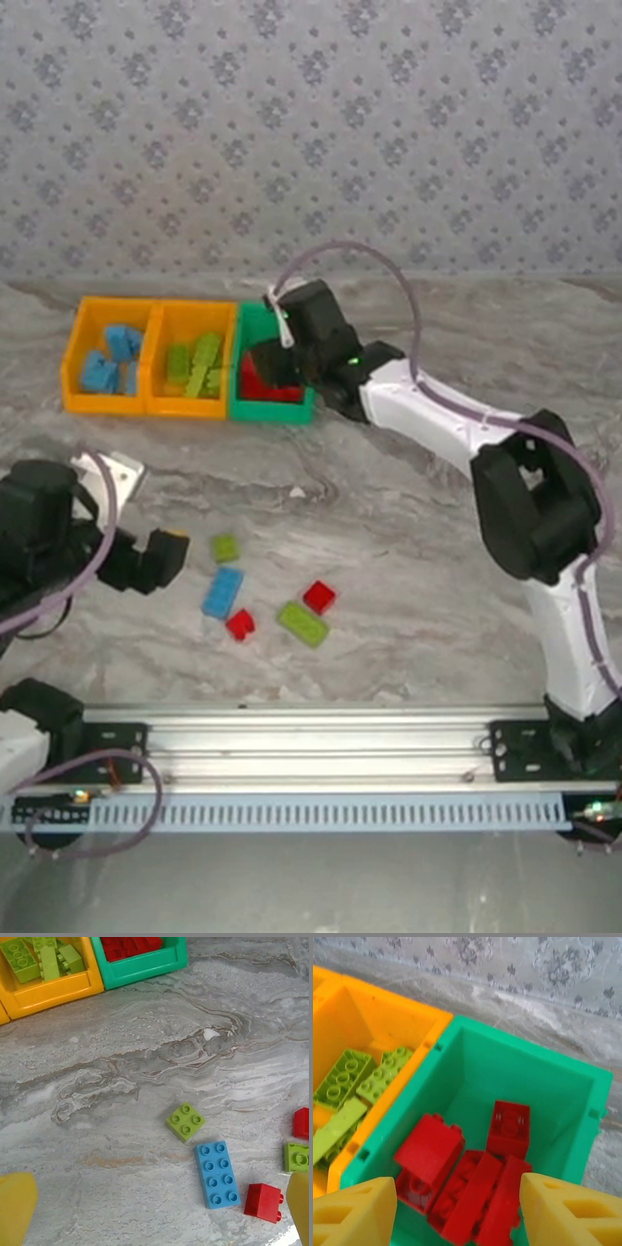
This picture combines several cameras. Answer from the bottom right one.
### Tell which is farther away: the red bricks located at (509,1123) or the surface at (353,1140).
Farther: the red bricks located at (509,1123)

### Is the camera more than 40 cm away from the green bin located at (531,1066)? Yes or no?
no

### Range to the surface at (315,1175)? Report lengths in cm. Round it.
Roughly 18 cm.

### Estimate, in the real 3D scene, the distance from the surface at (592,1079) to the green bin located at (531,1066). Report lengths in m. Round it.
About 0.04 m apart.

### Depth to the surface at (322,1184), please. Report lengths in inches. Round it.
About 7 in.

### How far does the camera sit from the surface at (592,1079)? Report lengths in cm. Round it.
Roughly 17 cm.

